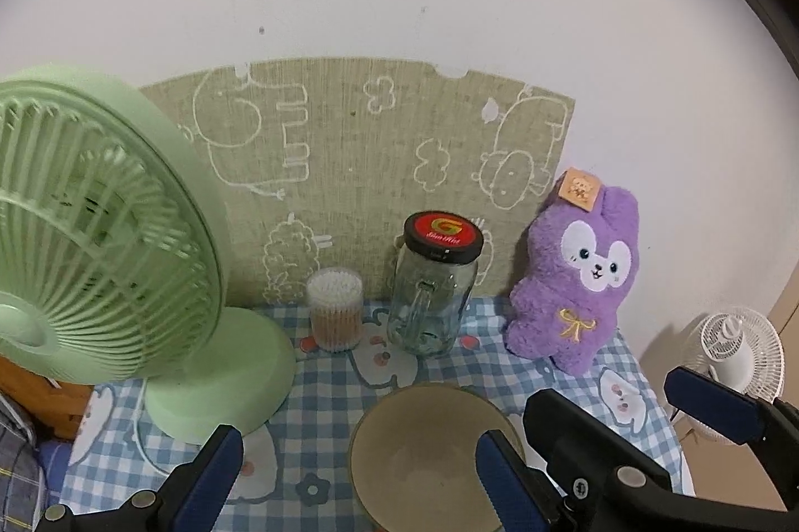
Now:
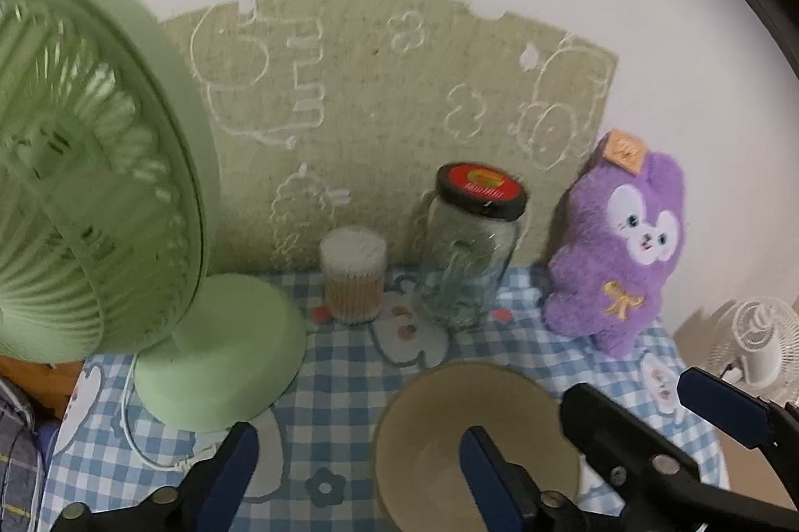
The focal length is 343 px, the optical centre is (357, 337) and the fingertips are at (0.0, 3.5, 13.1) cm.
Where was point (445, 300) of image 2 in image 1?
[412, 331]
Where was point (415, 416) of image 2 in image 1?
[384, 429]
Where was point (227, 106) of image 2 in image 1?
[226, 161]
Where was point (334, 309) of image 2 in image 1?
[319, 339]
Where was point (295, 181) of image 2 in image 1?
[285, 227]
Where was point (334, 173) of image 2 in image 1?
[318, 221]
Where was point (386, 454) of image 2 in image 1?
[361, 461]
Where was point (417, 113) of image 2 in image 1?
[390, 167]
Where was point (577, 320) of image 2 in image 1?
[535, 344]
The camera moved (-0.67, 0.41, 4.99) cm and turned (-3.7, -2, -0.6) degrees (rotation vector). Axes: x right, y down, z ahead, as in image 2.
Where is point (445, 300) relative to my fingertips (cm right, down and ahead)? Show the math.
In image 1: (412, 331)
Lens distortion: too large to triangulate
Depth ≈ 27.6 cm
Right of the camera ≈ 7.3 cm
Down from the camera ≈ -3.1 cm
From the fingertips = (right, down, depth) - fingertips = (7.3, -3.1, 27.6) - (0.0, 3.5, 13.1) = (7.3, -6.6, 14.5) cm
If I closed now, would that point be between the fingertips? no
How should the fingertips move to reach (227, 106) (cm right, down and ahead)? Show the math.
In image 1: (226, 161)
Lens distortion: too large to triangulate
Depth ≈ 22.0 cm
Right of the camera ≈ -10.7 cm
Down from the camera ≈ -19.0 cm
From the fingertips = (right, down, depth) - fingertips = (-10.7, -19.0, 22.0) - (0.0, 3.5, 13.1) = (-10.7, -22.5, 8.9) cm
If I closed now, would that point be between the fingertips? no
